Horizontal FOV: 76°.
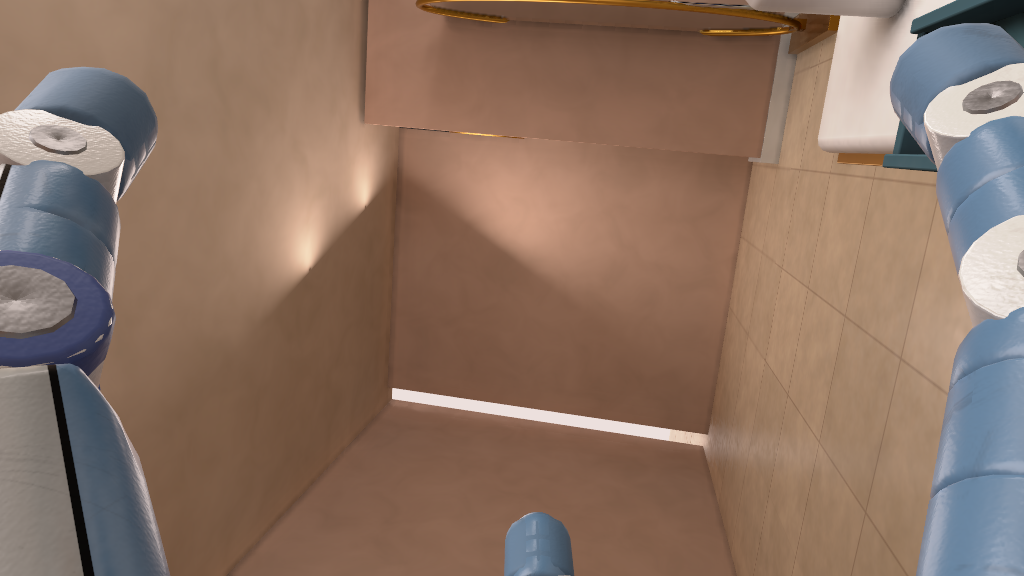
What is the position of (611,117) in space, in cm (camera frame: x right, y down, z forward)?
(69.9, -119.7, 458.0)

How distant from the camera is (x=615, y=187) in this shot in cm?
555.4

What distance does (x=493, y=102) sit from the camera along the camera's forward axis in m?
4.696

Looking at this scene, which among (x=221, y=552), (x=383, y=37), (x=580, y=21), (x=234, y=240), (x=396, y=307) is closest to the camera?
(x=234, y=240)

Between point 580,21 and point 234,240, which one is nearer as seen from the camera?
point 234,240

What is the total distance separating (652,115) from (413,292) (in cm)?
272.8

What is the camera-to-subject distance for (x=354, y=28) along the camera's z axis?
4.616 meters

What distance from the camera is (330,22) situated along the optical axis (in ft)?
13.940

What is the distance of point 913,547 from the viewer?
2040 millimetres

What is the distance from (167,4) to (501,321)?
12.442 ft

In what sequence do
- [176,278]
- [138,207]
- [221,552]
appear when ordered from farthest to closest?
[221,552] → [176,278] → [138,207]

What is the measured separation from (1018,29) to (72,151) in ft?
2.075

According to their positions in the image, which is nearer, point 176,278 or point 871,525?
point 871,525

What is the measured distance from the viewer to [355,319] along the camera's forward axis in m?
5.289

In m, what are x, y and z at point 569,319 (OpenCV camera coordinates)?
(0.516, 0.283, 5.859)

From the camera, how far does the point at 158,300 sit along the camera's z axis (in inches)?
115.81

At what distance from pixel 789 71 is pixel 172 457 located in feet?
14.125

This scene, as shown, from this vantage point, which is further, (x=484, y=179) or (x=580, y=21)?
(x=484, y=179)

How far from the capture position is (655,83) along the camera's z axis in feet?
14.717

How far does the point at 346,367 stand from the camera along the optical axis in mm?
5223

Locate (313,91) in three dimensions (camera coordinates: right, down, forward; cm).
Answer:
(-125.8, -124.5, 413.5)

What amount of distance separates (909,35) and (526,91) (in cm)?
409.3

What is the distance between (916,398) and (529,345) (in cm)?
401.3
